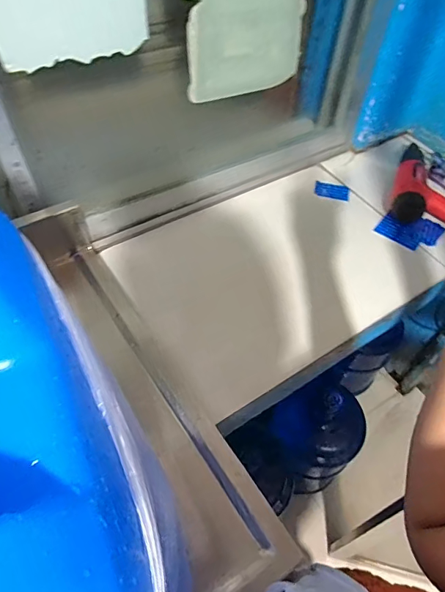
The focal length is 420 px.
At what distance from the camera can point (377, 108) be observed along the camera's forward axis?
3.207ft

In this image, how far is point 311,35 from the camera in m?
1.02

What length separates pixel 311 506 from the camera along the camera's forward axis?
1.33 m

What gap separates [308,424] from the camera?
1073 mm

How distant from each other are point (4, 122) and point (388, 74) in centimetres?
78.9

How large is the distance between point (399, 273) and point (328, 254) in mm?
151

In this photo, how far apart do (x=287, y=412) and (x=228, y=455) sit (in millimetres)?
555

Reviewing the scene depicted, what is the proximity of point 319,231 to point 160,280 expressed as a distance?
0.35 metres

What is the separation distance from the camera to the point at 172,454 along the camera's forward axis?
55.8cm

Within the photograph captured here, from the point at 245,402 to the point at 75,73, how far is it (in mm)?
748

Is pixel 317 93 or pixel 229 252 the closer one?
pixel 229 252

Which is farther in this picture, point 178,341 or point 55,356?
point 178,341

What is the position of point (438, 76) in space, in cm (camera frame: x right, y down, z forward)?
(50.9, -51.5, 97.0)

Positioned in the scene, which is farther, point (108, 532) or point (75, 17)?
point (75, 17)

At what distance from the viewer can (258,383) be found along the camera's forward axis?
2.266 ft

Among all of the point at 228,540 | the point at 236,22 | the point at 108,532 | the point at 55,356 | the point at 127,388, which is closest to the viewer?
the point at 108,532

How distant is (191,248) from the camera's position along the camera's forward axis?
85.2cm

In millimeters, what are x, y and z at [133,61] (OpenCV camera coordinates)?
(-186, -493, 911)

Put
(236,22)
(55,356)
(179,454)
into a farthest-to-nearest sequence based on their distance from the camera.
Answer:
1. (236,22)
2. (179,454)
3. (55,356)

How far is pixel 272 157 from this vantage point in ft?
3.16

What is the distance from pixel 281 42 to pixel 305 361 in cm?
56.9

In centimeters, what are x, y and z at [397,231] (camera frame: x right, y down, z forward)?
(37.6, -13.6, 87.9)

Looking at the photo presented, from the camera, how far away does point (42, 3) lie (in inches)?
21.48
